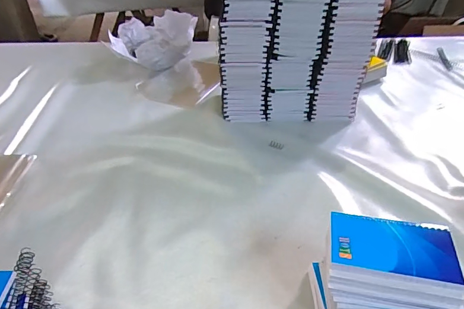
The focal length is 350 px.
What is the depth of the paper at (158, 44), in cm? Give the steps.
Endpoints: (108, 37), (193, 37)
Real span: about 24.8 cm
Apparent span = 193 - 108 = 85 px
Distance from the camera = focal length * real span / apparent span = 350 * 24.8 / 85 = 102.1 cm
